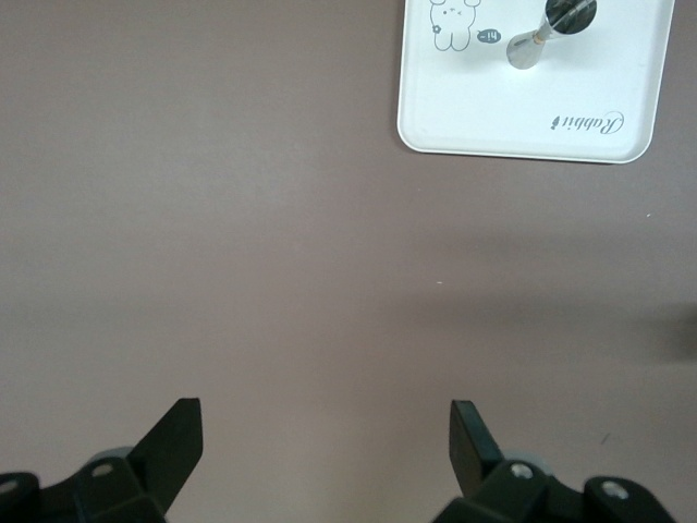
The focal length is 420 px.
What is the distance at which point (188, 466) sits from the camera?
14.1 cm

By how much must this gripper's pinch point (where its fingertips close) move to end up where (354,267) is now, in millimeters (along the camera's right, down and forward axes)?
(13, -61, 386)

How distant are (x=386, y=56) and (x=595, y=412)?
0.544 m

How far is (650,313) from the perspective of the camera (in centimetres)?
54.9

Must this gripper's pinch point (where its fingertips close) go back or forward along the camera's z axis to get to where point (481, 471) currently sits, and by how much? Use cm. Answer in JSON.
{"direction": "back", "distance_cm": 5.0}

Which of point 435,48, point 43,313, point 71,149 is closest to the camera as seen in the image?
point 435,48

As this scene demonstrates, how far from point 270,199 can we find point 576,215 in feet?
1.277

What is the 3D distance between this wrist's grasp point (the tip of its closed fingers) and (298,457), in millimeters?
484

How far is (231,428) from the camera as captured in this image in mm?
592

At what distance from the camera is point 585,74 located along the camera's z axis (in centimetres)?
50.4

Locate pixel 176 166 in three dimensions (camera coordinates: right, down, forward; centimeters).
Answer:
(-22.4, -12.8, 53.7)

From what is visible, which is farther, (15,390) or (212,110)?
(15,390)

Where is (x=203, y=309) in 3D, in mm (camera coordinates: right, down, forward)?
(-200, 59, 566)

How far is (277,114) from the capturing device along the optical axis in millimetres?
523

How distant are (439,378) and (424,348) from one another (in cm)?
4.8

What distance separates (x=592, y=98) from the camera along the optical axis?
508 mm

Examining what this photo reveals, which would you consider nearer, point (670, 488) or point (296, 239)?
point (296, 239)

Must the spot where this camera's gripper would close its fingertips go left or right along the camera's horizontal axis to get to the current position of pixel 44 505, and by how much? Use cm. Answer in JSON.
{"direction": "left", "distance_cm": 6.3}

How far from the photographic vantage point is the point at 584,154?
518 mm

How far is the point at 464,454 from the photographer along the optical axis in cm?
13.0

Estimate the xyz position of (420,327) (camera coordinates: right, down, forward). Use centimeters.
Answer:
(9.1, 8.1, 56.1)

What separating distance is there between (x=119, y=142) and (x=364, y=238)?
1.101 feet

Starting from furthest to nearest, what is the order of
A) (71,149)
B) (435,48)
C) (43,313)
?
1. (43,313)
2. (71,149)
3. (435,48)

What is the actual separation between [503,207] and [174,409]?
482 mm

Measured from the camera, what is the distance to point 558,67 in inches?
19.83

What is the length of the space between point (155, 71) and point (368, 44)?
0.872 ft

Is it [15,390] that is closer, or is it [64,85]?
[64,85]
